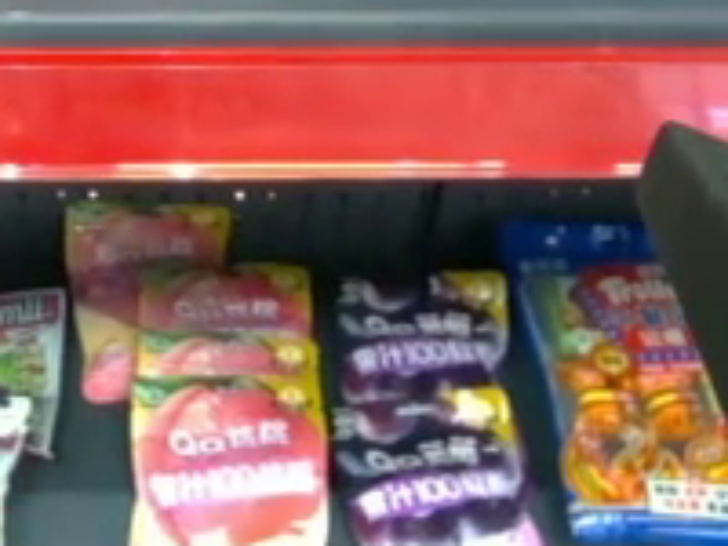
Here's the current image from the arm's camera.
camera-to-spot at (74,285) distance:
79.3 centimeters
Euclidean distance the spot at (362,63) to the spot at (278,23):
2.7 centimeters
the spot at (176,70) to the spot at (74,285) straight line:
47.7 centimeters
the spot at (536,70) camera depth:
37.0 centimeters
